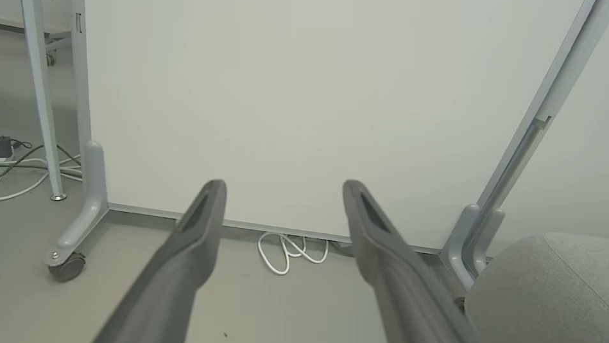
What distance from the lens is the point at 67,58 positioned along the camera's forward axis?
190.4cm

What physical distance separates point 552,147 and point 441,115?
12.31 inches

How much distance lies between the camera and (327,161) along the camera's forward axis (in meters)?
0.753

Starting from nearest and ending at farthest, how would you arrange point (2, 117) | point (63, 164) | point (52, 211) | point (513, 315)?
point (513, 315) → point (52, 211) → point (63, 164) → point (2, 117)

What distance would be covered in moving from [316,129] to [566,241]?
51.5 centimetres

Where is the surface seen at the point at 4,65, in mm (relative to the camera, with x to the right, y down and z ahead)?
(-1707, -606, 1675)

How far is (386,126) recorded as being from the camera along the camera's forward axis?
0.721 metres

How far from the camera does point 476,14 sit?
2.034 feet

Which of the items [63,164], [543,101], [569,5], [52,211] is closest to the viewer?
[569,5]

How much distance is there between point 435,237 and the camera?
0.889 meters

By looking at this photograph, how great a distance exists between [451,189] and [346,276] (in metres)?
0.354

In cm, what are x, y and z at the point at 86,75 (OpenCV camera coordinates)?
(-44.9, -19.9, 62.8)

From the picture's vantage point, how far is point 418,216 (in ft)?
2.785

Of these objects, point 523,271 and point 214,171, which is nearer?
point 523,271

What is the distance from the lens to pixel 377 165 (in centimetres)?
76.7

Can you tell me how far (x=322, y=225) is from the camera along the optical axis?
2.770 feet

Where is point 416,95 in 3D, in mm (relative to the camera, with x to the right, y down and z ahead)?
(245, -167, 691)

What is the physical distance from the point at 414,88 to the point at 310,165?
286mm

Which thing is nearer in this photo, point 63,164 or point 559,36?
point 559,36

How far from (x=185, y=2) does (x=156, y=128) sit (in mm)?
271

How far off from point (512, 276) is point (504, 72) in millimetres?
421

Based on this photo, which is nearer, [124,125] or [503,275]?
[503,275]

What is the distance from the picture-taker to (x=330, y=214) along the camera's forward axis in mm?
829
